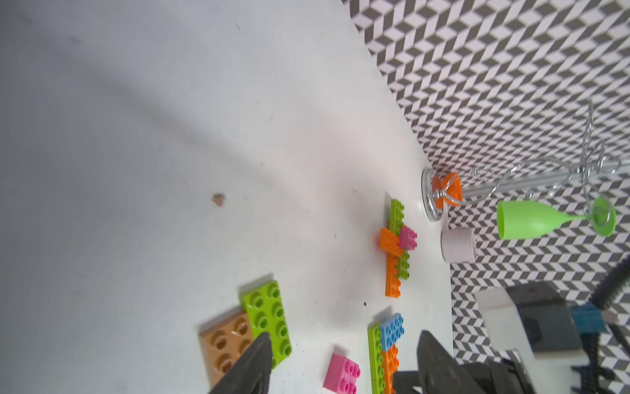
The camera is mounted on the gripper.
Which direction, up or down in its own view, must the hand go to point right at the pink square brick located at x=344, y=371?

down

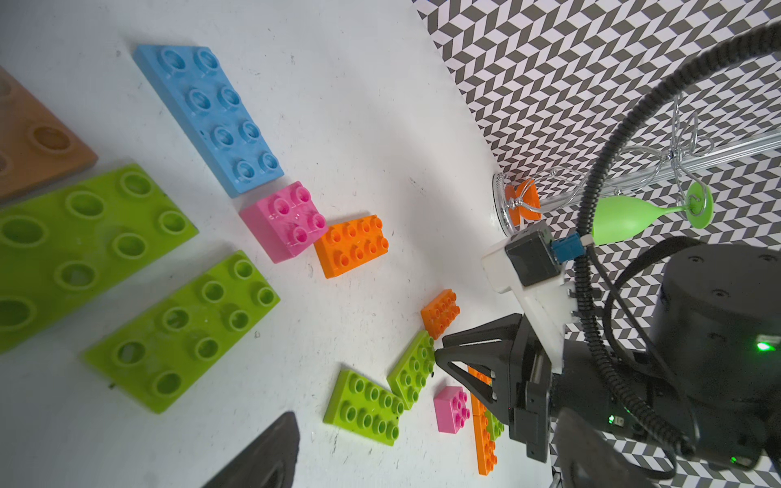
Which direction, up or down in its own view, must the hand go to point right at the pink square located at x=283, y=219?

up

